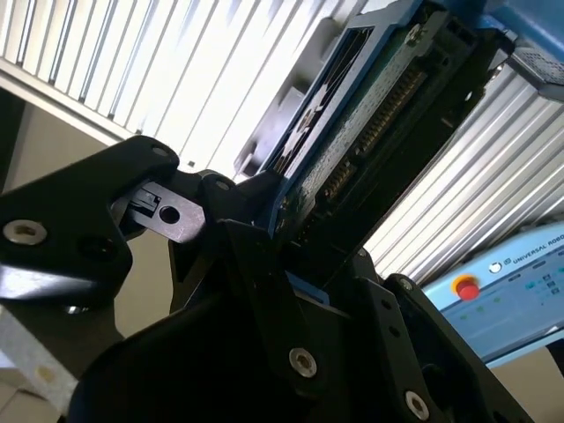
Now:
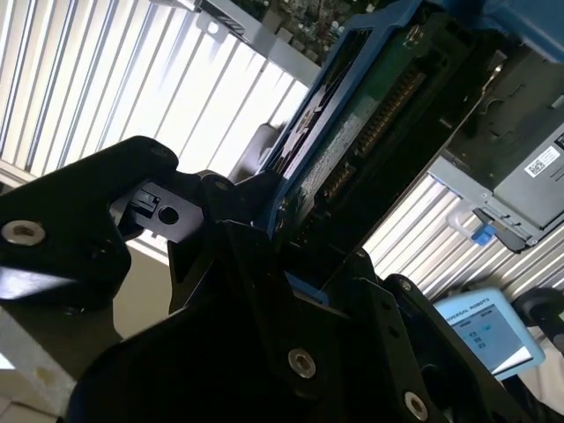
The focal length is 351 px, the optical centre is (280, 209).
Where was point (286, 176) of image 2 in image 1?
moved
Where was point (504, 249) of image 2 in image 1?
out of view
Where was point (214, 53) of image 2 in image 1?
out of view
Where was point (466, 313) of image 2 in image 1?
[542, 250]
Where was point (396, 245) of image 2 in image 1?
[464, 171]
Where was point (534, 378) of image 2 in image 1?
out of view
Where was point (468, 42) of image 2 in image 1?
moved
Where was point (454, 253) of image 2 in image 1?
[530, 180]
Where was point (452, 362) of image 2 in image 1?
on the gripper
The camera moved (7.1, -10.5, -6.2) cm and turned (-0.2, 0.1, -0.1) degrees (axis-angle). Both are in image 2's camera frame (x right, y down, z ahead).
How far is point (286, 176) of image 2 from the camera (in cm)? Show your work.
Match in image 1: it moved, so can't triangulate
Depth: about 13.7 cm
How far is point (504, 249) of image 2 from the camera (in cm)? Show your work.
Match in image 1: out of view, so can't triangulate
Depth: about 51.3 cm
